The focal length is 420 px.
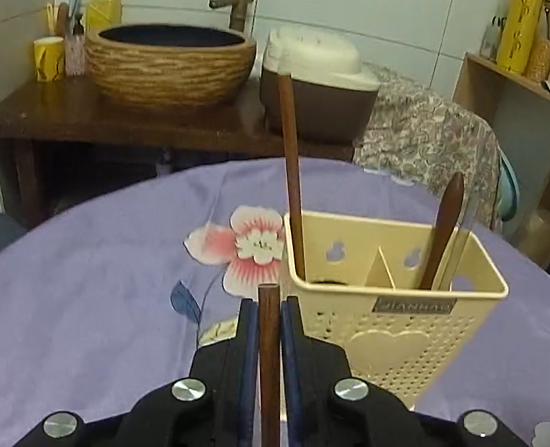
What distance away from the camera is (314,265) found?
290 mm

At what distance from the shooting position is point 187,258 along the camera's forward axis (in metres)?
0.441

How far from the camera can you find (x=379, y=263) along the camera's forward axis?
28.4cm

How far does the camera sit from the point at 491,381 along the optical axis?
35.5 centimetres

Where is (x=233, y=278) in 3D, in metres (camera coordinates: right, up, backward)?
(-0.043, -0.058, -0.429)

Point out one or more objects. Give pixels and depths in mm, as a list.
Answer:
- brown wooden spoon [442,231]: 272 mm
- cream utensil holder [395,326]: 239 mm
- dark wooden chopstick [270,427]: 125 mm
- purple floral tablecloth [80,292]: 371 mm

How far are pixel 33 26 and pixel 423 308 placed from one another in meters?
1.099

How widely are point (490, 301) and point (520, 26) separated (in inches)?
42.76

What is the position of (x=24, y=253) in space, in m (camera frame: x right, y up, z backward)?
(-0.275, -0.036, -0.395)

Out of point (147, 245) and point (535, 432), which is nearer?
point (535, 432)

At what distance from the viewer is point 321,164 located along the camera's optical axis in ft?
2.077

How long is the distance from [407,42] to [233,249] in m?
1.011

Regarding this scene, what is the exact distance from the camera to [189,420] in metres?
0.071

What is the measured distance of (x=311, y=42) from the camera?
0.714 meters

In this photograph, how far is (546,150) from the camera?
1044 millimetres

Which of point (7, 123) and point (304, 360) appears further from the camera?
point (7, 123)

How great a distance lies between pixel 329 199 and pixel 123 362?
36.1 centimetres

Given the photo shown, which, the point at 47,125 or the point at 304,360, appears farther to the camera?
the point at 47,125
